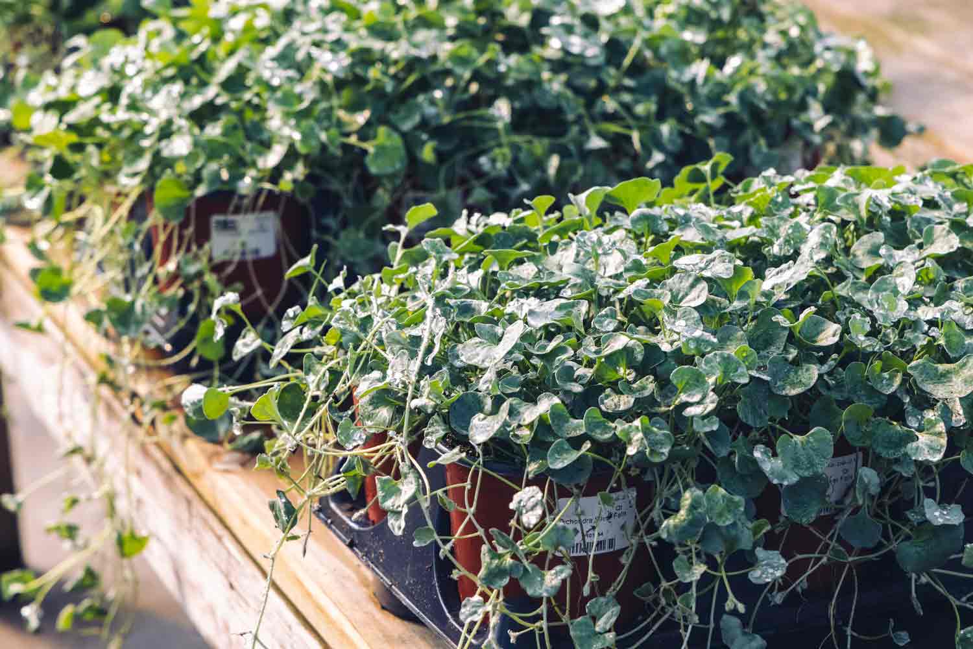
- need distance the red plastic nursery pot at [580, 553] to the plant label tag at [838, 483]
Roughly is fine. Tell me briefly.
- Around 135 millimeters, point to point.
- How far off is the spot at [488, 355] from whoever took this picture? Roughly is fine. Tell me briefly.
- About 734 millimeters from the camera.
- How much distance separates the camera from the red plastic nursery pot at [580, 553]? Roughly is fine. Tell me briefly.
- Somewhere near 747 millimeters.
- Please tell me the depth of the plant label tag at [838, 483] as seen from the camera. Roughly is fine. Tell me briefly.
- Close to 772 millimeters.
